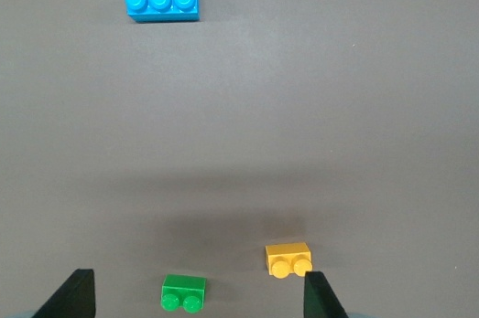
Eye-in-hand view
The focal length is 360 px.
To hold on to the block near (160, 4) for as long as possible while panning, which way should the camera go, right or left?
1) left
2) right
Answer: 1
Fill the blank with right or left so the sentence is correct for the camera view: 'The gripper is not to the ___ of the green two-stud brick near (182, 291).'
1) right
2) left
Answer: 2
